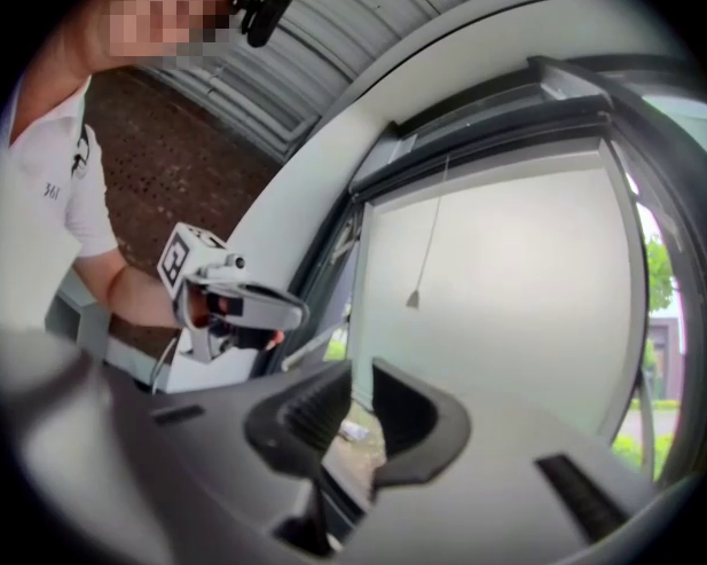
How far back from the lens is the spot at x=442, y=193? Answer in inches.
17.8 inches
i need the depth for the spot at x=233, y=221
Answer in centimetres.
134.6 centimetres
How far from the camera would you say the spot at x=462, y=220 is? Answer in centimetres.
40.5 centimetres
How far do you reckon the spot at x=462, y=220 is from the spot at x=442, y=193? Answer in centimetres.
11.8 centimetres
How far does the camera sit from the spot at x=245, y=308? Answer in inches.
5.9 inches
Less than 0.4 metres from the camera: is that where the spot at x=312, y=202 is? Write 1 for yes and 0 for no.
0
